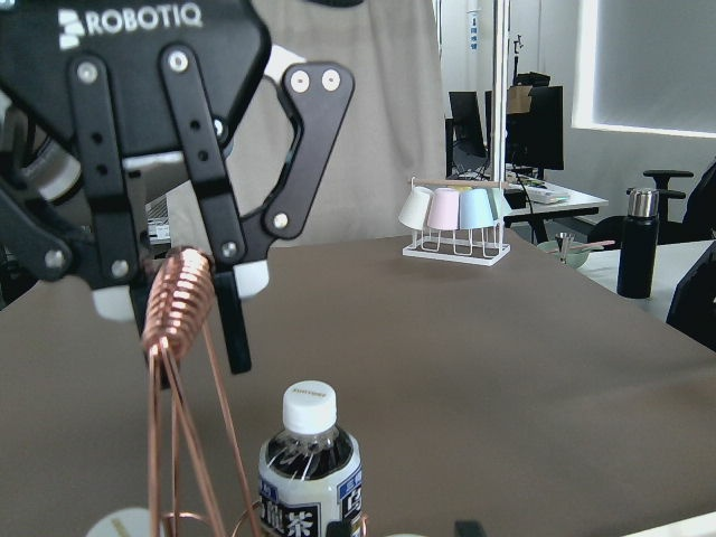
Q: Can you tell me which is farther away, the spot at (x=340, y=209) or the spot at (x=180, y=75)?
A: the spot at (x=340, y=209)
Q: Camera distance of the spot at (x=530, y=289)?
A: 100.0 cm
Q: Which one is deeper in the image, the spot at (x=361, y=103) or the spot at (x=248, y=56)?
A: the spot at (x=361, y=103)
